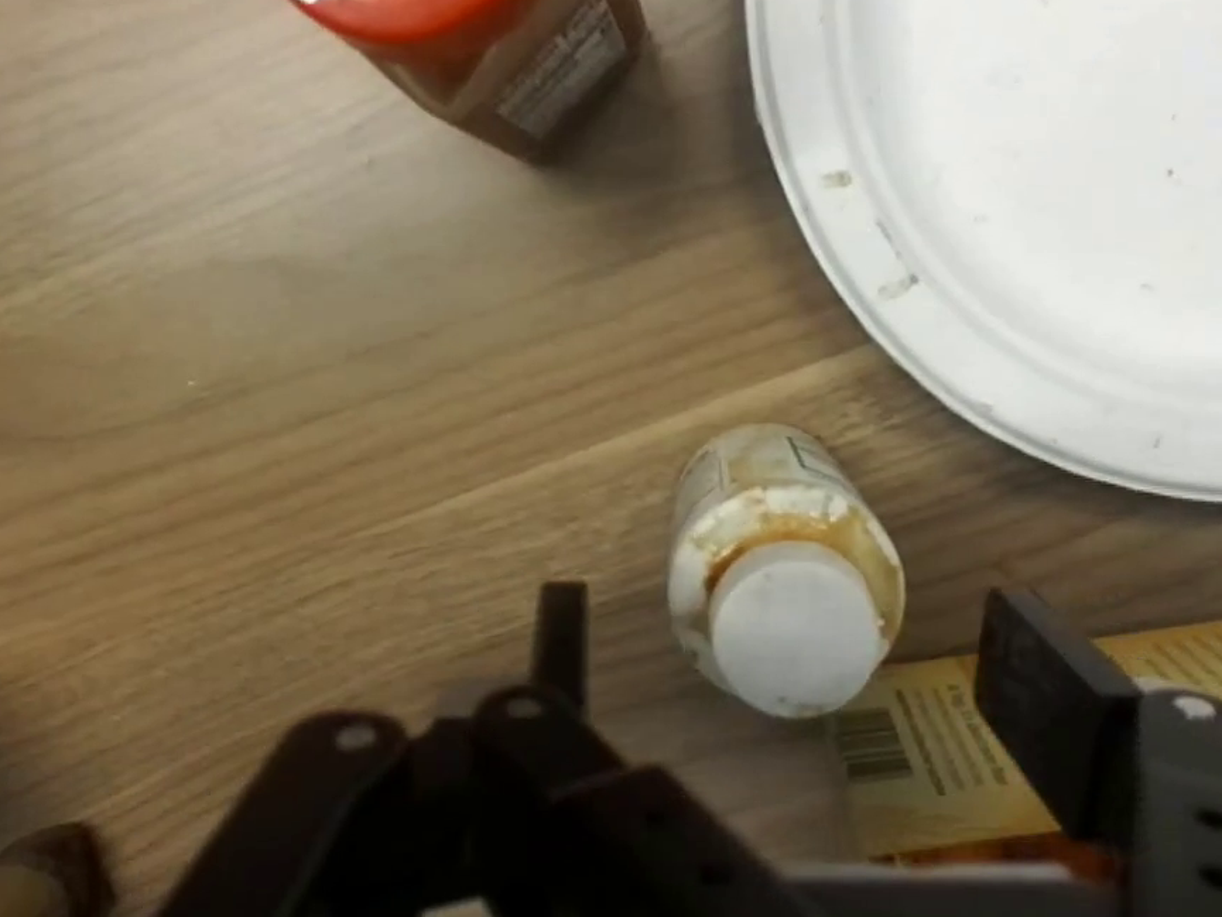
Input: Suppose a light puff of air blows the red-capped spice jar slightly toward the camera's left. Do the red-capped spice jar and the round white cap located at column 793, row 608 end up further apart or closer together?
Output: further apart
Input: Moving the center of a region of interest from the red-capped spice jar over to the round white cap located at column 793, row 608, is the horizontal move to the right or left?
Output: right
Input: To drag a selection box from the center of the round white cap located at column 793, row 608 to the center of the red-capped spice jar in top-origin pixel coordinates, would the y displacement be negative or positive?
Output: negative
Input: If y increases upward from the bottom of the image, is the y of the round white cap located at column 793, row 608 minus the y of the red-capped spice jar positive or negative?
Output: negative
